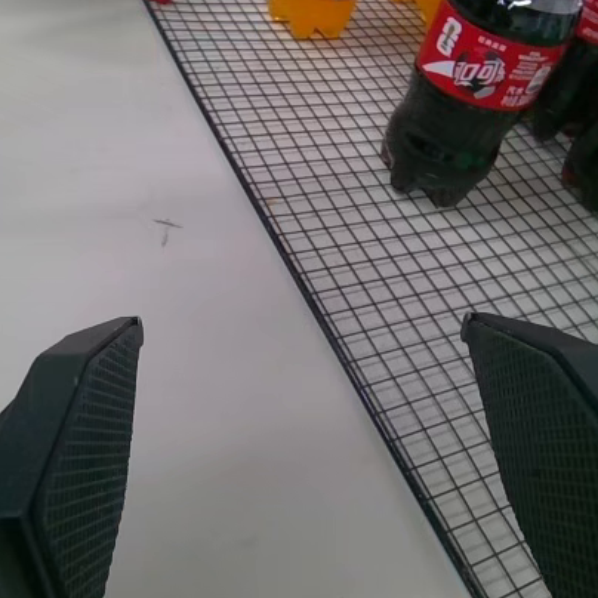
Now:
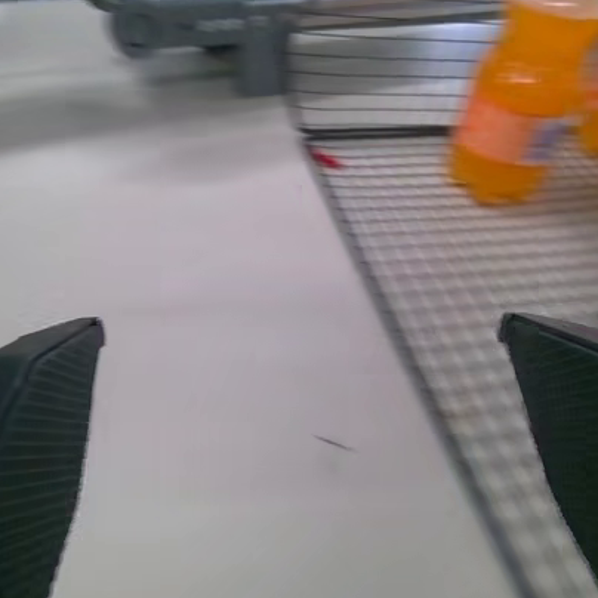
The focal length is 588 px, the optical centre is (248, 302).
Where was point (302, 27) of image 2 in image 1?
out of view
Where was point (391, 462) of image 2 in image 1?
[218, 237]
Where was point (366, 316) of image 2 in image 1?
[196, 129]
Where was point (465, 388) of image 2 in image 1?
[281, 182]
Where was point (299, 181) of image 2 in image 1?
[131, 15]
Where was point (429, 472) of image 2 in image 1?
[250, 243]
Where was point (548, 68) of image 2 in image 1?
out of view
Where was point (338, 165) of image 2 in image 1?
[167, 0]
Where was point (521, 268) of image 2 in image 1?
[332, 92]
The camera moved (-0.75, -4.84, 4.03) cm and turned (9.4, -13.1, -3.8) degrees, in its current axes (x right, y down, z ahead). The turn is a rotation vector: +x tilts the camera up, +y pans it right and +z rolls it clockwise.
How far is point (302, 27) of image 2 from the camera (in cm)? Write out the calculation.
In image 1: out of view, so can't triangulate
Depth ≈ 44.1 cm
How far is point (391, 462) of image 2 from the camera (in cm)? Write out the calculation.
In image 1: (218, 237)
Lens distortion: small
Without the rotation = (218, 237) rotated by (-9.4, 13.1, 3.8) degrees = (355, 337)
Parallax in y = 337 - 462 = -125 px
Pixels from centre = 337 - 302 = 35 px
Depth = (focal length · move down - pixels from centre · move ahead) / parallax = (588 · (-4.84) - 35 · 4.03) / (-125) = (-2845.92 - 141.05) / (-125) = -2986.97 / (-125) = 23.9 cm
